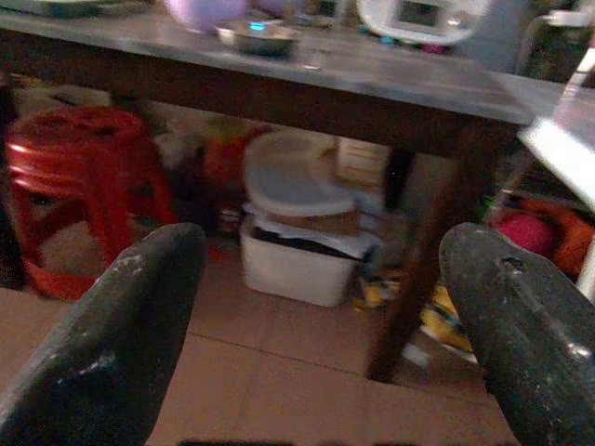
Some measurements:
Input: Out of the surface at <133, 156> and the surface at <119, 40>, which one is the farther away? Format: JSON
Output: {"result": "surface at <133, 156>"}
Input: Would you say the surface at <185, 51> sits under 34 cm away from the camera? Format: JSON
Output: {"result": false}
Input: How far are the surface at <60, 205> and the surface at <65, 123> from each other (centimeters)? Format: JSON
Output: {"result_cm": 26}
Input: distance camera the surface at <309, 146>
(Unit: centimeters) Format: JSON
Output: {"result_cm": 116}
